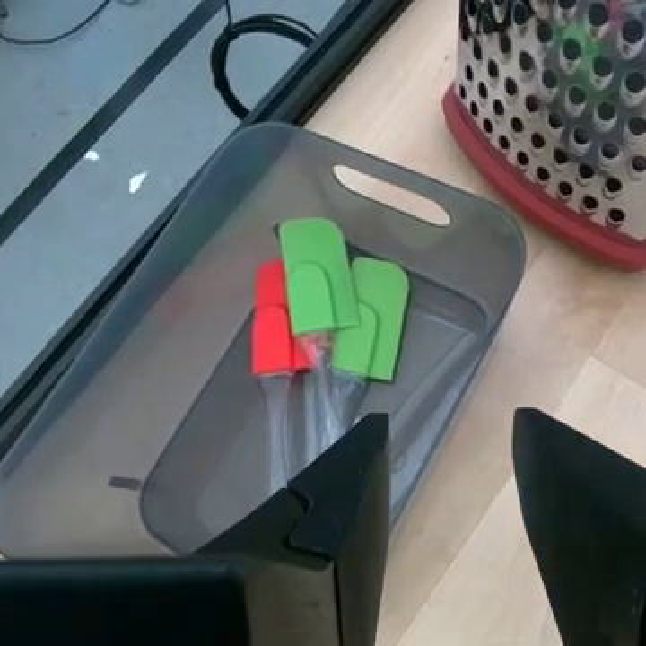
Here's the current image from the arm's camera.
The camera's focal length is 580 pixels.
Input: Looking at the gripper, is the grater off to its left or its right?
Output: right
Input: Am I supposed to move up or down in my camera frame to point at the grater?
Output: up
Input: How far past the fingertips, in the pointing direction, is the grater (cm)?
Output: 13.1
